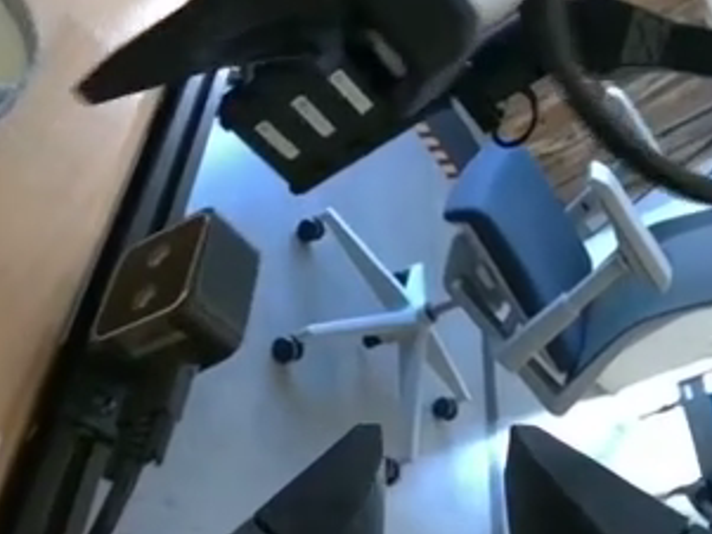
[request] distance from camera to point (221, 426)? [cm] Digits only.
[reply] 142.8
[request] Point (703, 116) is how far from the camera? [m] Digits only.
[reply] 3.521
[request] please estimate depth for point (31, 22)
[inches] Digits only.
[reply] 10.1
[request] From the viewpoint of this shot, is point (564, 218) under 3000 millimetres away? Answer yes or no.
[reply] Yes
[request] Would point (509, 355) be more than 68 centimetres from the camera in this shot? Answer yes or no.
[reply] Yes
